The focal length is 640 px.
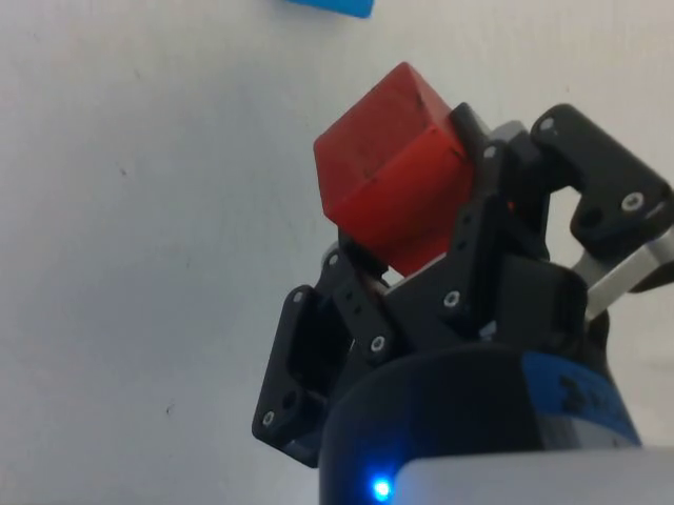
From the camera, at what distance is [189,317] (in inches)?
20.23

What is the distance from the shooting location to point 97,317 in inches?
19.78

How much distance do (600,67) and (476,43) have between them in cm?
8.8

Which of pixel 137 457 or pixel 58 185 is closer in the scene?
pixel 58 185

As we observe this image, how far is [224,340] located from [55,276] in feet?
0.46

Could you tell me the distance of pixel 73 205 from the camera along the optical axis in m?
0.44

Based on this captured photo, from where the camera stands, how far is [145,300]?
0.50 m

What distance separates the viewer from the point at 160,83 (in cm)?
39.2

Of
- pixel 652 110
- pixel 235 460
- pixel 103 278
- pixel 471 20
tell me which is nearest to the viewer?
pixel 471 20

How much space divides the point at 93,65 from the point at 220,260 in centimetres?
16.3

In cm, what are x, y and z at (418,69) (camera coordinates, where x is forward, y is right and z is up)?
(40.4, 5.0, 12.2)

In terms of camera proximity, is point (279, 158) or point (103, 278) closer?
point (279, 158)

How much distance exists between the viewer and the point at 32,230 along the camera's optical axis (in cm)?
44.6

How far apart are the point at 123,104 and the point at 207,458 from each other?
0.37 m

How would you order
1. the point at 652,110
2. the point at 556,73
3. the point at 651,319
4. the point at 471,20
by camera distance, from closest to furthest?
the point at 471,20, the point at 556,73, the point at 652,110, the point at 651,319

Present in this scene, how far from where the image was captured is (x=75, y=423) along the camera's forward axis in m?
0.58

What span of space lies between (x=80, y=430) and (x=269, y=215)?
0.29 metres

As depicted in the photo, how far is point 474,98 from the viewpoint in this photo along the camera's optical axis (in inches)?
16.56

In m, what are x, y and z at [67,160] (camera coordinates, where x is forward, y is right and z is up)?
(0.416, -0.175, 0.067)

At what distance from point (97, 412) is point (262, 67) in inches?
13.84

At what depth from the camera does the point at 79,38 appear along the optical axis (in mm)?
370

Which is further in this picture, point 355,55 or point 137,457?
point 137,457

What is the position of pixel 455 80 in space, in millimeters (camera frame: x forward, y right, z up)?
(411, 74, 117)
